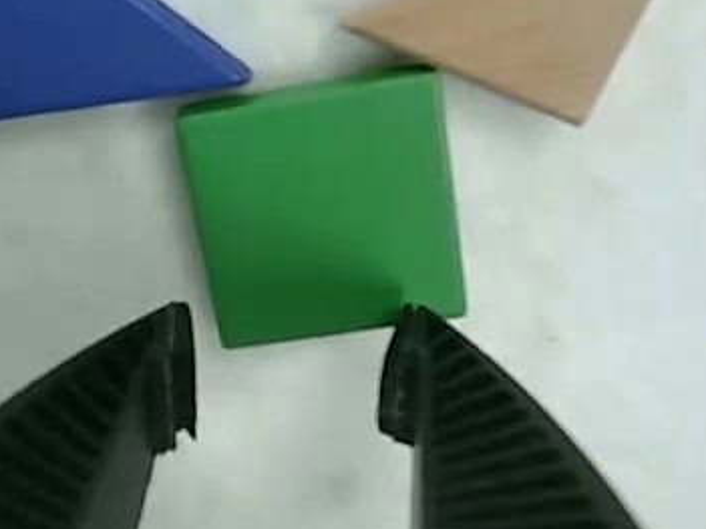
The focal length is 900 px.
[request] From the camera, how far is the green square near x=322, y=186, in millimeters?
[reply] About 122mm.
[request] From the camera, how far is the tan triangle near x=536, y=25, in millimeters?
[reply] About 113mm.
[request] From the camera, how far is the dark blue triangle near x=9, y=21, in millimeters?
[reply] About 118mm.
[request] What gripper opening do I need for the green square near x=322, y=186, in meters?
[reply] About 0.03m.
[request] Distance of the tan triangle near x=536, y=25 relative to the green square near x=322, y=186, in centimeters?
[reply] About 3cm.
